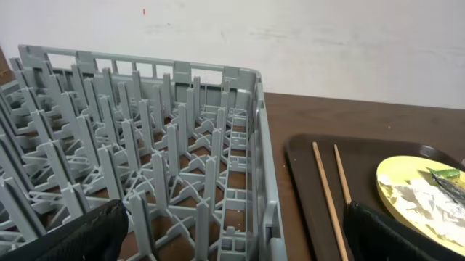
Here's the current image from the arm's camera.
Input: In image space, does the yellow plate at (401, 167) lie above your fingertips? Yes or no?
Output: Yes.
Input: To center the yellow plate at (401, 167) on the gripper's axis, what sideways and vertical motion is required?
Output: 10.7in right; 5.8in down.
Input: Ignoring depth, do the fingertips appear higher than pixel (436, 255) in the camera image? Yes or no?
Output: Yes.
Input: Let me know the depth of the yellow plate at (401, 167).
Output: 14.9in.
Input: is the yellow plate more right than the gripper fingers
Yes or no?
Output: Yes.
